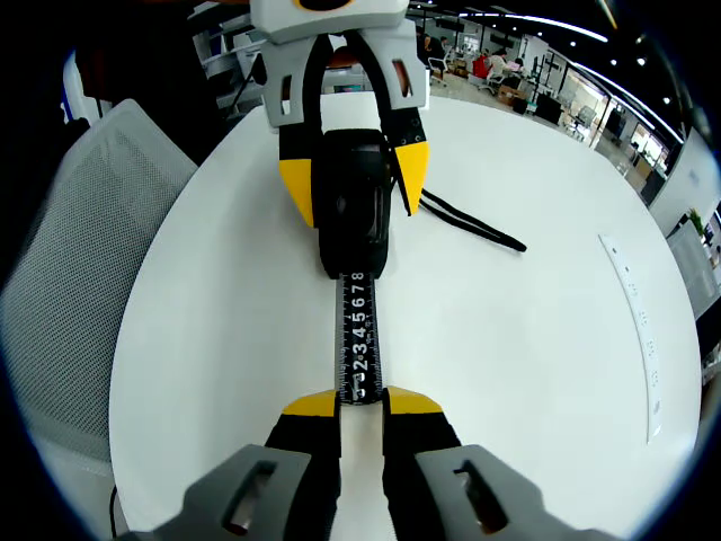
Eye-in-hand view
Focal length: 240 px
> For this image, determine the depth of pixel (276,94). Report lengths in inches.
4 inches
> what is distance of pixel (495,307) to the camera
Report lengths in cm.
16 centimeters
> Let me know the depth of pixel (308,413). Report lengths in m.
0.08 meters
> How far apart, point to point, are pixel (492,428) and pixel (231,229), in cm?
27 centimeters
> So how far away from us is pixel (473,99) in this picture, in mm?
2650 millimeters
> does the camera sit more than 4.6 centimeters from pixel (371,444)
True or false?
True
